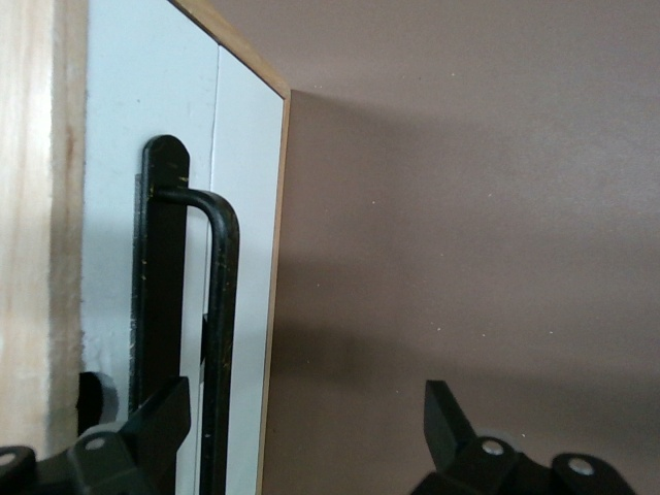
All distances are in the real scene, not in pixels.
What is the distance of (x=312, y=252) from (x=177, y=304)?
0.495 feet

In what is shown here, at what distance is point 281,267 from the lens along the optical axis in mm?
325

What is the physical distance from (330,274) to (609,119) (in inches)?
8.74

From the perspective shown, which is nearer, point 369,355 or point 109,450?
point 109,450

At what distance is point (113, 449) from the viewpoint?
0.346 feet

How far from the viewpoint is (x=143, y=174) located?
0.497 ft

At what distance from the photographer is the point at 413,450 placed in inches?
12.30

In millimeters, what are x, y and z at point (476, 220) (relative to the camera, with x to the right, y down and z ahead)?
(104, -23, 289)

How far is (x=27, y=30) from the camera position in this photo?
11.0 centimetres

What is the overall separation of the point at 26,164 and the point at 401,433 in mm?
297

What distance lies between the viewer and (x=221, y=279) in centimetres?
15.7

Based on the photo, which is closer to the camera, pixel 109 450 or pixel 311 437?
pixel 109 450

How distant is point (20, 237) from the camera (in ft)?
0.383

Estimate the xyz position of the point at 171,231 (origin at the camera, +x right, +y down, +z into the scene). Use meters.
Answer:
(-0.068, -0.009, 0.168)

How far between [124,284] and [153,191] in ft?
0.122

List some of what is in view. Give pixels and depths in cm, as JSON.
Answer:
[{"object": "black loop handle", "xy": [222, 309], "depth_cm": 15.9}]

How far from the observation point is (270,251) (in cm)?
30.6
